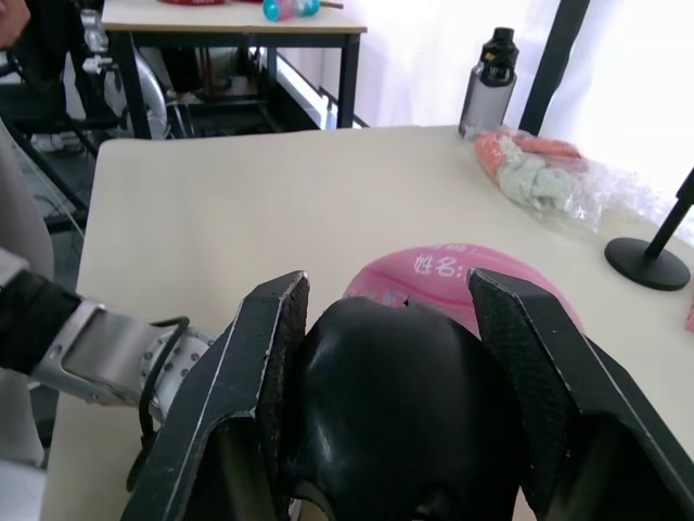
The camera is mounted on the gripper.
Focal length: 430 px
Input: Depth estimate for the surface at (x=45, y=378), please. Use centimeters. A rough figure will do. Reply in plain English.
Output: In this image, the depth of the surface at (x=45, y=378) is roughly 26 cm.
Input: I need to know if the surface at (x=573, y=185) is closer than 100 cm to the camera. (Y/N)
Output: Y
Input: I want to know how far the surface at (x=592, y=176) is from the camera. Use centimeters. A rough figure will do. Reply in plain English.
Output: In this image, the depth of the surface at (x=592, y=176) is roughly 59 cm.
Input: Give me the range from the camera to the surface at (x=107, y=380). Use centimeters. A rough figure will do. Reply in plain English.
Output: From the lens, the surface at (x=107, y=380) is about 26 cm away.
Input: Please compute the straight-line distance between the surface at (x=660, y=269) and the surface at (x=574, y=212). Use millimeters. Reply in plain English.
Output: Going straight from the surface at (x=660, y=269) to the surface at (x=574, y=212) covers 126 mm.
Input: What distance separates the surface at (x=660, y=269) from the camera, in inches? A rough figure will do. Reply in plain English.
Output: The depth of the surface at (x=660, y=269) is 21 in.
